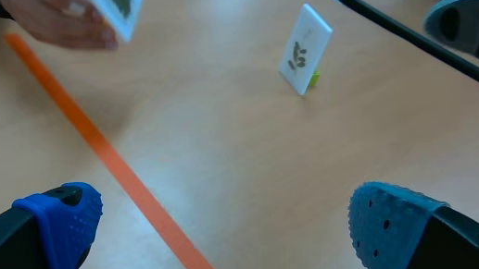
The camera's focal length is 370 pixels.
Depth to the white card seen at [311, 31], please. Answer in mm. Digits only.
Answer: 459
